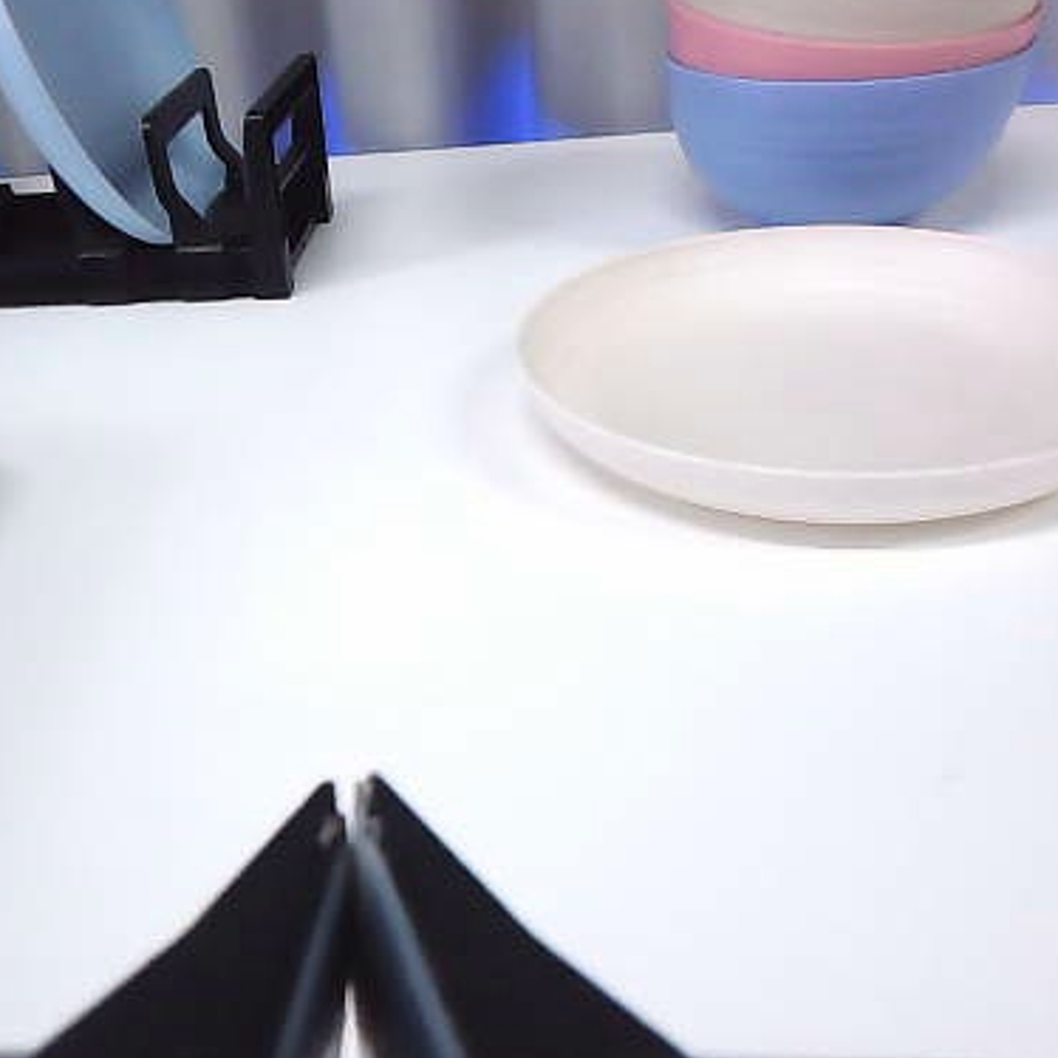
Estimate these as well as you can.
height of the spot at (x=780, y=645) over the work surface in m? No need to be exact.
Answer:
0.00 m
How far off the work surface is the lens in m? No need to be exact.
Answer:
0.21 m
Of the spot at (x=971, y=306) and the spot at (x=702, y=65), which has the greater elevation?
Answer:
The spot at (x=702, y=65)
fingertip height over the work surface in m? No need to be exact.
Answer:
0.11 m
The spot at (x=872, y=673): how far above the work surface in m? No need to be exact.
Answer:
0.00 m
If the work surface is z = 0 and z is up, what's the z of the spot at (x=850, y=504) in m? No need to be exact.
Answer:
0.02 m
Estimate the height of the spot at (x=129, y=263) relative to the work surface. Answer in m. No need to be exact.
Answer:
0.02 m
